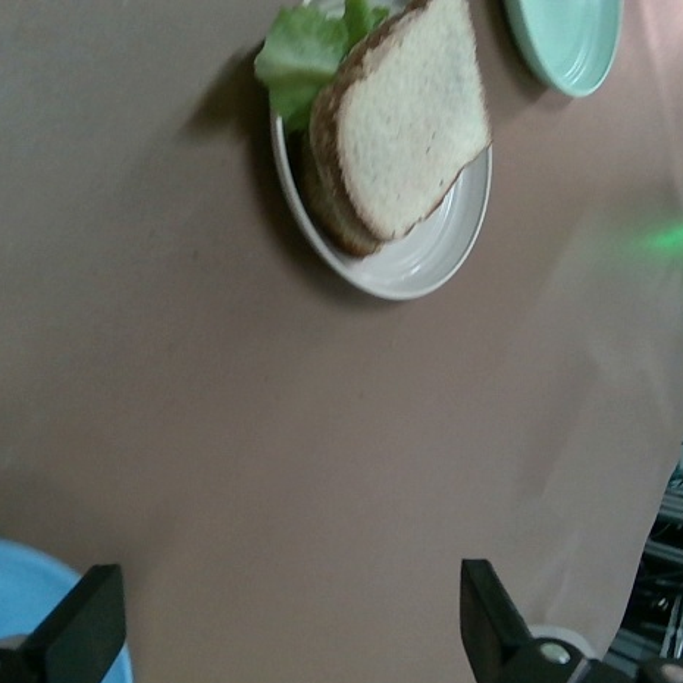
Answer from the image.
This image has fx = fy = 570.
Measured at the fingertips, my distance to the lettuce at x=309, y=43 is 250 mm.
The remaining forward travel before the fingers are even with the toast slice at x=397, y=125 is 163 mm.
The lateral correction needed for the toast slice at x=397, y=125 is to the right.
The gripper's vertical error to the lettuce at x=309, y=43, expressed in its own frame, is 209 mm up.
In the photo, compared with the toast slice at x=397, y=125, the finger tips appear lower.
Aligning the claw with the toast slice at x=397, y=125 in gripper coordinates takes 46 mm to the right and 176 mm up.
